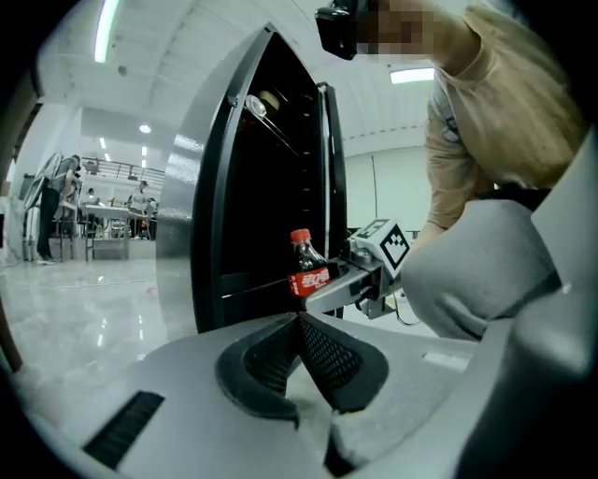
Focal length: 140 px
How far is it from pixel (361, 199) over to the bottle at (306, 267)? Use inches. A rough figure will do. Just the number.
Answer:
136
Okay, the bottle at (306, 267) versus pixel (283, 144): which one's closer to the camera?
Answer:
bottle at (306, 267)
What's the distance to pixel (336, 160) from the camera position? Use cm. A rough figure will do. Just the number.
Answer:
41
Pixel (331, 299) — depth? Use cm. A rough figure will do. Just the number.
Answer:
17
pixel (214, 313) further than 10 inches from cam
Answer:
No.
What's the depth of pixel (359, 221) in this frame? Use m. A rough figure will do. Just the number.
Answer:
3.18
